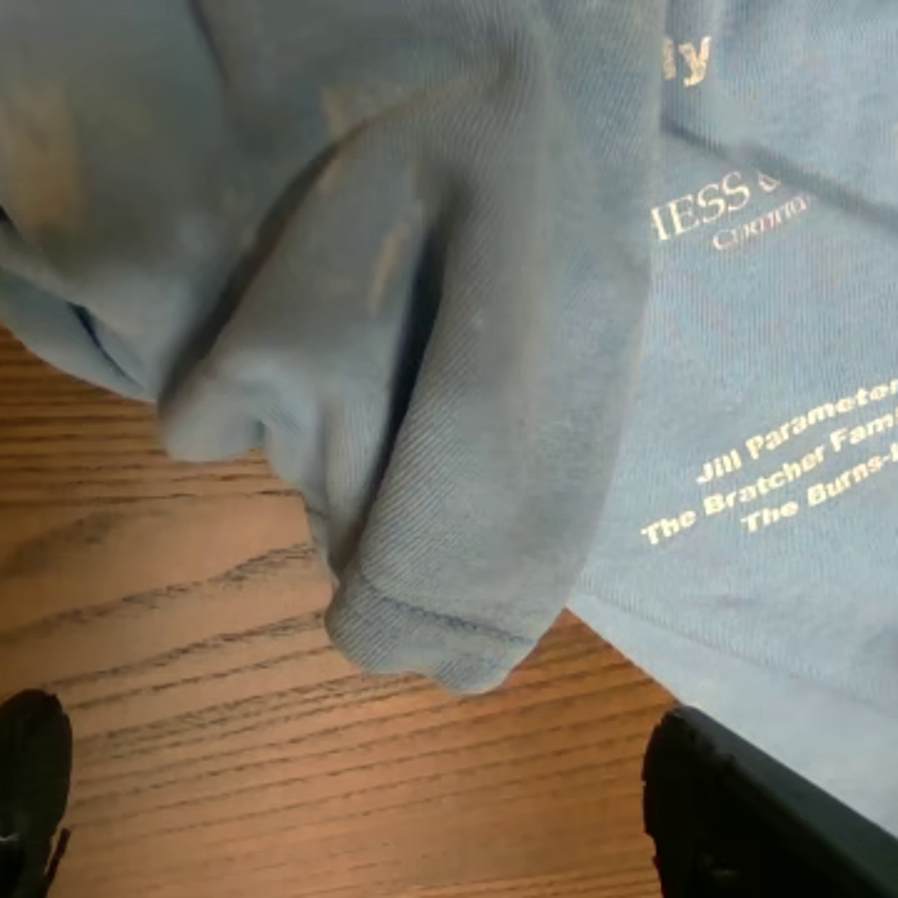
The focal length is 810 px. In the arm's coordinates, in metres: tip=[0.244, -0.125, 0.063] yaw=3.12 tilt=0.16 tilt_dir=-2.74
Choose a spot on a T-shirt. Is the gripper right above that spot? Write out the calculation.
T-shirt: pixel (796, 313)
Spot straight below the gripper: (326, 578)
Gap right in the picture ≈ 0.094 m
Gap up in the picture ≈ 0.035 m
Picture right, in the arm's axes = (cos(yaw), sin(yaw)) = (cos(3.12), sin(3.12)) = (-1.000, 0.022)
Picture up, in the arm's axes = (-sin(yaw), cos(yaw)) = (-0.022, -1.000)
Move = gap right × picture right + gap up × picture up = 0.094 × (-1.000, 0.022) + 0.035 × (-0.022, -1.000) = (-0.095, -0.033) m
Target = tip + move = (0.244, -0.125) + (-0.095, -0.033) = (0.149, -0.158) m
Length of the move = √((-0.095)² + (-0.033)²) = 0.101 m
Lined up (within 0.02 m)? 0.101 ≥ 0.02, so no
